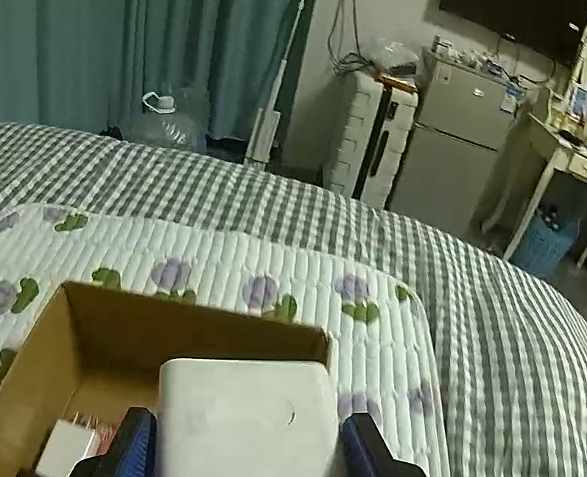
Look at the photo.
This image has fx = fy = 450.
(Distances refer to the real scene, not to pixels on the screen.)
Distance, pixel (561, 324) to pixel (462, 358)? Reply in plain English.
As the crow flies, pixel (561, 324) to pixel (462, 358) is 0.20 m.

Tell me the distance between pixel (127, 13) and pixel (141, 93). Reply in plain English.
The estimated distance from pixel (141, 93) to pixel (127, 13) is 0.47 m.

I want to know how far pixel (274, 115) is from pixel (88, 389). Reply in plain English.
The real-world distance between pixel (274, 115) and pixel (88, 389) is approximately 2.02 m.

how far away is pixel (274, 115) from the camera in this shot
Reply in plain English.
Pixel (274, 115) has a depth from the camera of 2.25 m.

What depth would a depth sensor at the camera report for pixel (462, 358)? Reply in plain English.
Along the camera's viewing axis, pixel (462, 358) is 0.48 m out.

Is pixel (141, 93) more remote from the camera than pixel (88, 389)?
Yes

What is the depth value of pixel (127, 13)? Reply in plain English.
The picture puts pixel (127, 13) at a depth of 2.05 m.

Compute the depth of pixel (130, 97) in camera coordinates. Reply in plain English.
In this image, the depth of pixel (130, 97) is roughly 2.29 m.

